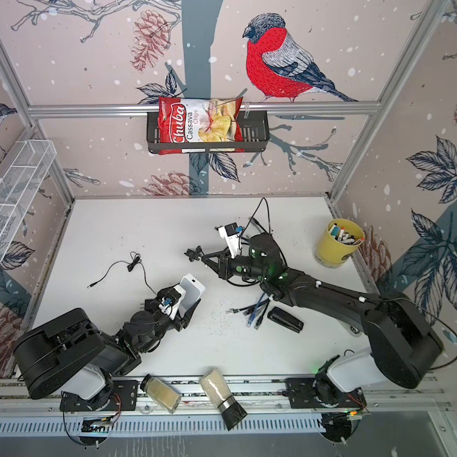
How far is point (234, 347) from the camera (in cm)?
83.5
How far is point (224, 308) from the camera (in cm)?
91.0
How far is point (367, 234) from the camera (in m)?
1.062
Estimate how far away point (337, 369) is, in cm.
61.3
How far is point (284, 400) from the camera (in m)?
0.737
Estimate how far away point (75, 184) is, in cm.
124.4
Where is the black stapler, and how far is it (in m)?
(277, 315), 0.856 m
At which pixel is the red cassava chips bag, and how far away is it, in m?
(181, 119), 0.906 m
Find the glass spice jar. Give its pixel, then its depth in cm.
(170, 400), 70.2 cm
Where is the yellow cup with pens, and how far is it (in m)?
(341, 237), 0.937 m
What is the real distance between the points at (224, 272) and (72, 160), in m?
0.802
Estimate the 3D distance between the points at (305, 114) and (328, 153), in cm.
20.5
